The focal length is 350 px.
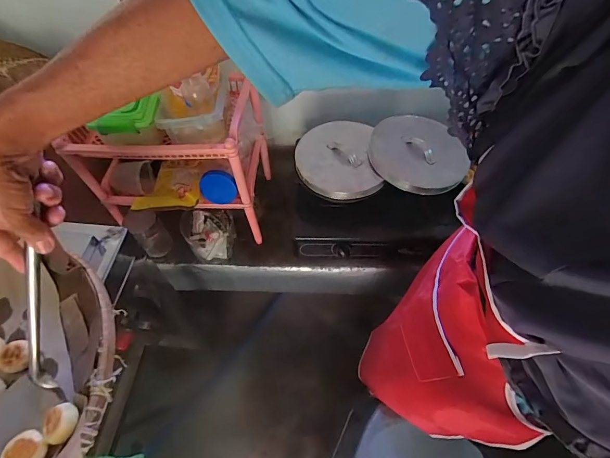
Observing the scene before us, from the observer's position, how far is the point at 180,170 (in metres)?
0.880

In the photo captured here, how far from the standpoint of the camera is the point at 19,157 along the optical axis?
27.4cm

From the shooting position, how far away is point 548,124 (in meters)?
0.215

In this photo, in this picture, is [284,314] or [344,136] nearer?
[344,136]

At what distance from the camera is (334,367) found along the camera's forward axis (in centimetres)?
123.8

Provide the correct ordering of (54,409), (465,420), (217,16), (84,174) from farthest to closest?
1. (84,174)
2. (465,420)
3. (54,409)
4. (217,16)

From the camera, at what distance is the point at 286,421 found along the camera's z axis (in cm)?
116.3

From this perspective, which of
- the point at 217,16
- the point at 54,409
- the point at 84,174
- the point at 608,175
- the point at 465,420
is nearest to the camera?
the point at 608,175

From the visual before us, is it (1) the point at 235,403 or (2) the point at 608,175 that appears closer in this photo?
(2) the point at 608,175

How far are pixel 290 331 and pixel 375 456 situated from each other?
60.0 centimetres

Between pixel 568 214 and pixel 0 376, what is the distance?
0.635m

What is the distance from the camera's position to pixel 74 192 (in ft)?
2.842

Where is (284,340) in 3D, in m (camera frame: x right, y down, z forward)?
(-0.074, 0.402, 1.276)

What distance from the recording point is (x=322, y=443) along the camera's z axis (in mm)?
1120

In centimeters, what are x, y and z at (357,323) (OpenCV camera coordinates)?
(19.0, 34.5, 128.1)

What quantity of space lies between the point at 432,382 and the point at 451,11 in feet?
1.555

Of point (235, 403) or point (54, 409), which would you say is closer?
point (54, 409)

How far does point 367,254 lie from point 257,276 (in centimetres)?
32.9

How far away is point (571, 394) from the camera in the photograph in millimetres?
254

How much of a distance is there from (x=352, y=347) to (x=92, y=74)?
1185mm

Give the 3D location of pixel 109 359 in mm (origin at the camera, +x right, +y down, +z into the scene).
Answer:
(-246, 164, 443)

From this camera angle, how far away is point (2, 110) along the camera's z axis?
247 millimetres

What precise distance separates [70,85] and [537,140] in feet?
1.060
